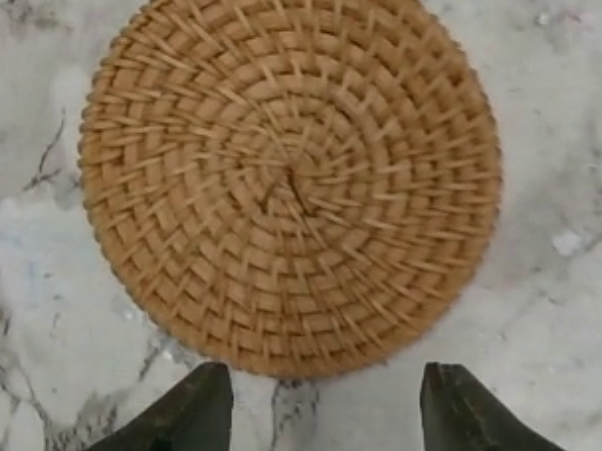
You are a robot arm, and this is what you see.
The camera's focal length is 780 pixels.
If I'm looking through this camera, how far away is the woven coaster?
about 18.0 centimetres
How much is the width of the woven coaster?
about 9.9 centimetres
